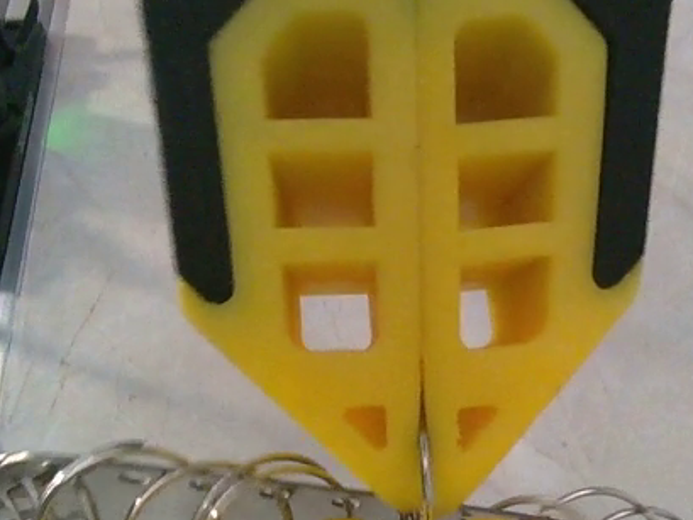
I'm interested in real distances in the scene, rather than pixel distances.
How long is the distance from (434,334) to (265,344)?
0.72 inches

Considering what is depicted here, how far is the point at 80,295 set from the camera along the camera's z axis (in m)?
0.325

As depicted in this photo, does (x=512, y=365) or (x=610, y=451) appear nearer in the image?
(x=512, y=365)

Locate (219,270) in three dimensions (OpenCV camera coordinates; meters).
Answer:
(-0.013, 0.001, 0.070)

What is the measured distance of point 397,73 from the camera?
66mm

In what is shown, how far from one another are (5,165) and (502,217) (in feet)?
1.153

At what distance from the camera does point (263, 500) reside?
3.95 inches

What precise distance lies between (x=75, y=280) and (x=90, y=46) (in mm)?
192

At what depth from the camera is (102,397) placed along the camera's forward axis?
290mm

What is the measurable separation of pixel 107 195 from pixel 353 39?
0.325 m

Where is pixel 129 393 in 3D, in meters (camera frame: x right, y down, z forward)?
(-0.093, 0.058, 0.291)

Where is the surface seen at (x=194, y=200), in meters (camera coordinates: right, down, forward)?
(-0.015, -0.006, 0.068)

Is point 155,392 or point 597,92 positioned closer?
point 597,92

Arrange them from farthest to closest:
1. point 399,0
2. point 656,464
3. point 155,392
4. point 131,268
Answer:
point 131,268, point 155,392, point 656,464, point 399,0

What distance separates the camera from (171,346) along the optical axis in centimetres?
30.6

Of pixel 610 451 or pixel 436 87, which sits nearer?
pixel 436 87

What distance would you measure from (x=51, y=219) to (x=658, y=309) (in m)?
0.310

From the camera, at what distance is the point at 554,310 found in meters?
0.072

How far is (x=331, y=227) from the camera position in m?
0.069

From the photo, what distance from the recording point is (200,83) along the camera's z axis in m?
0.066

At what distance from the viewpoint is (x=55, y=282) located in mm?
331

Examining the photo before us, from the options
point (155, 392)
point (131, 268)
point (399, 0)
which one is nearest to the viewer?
point (399, 0)
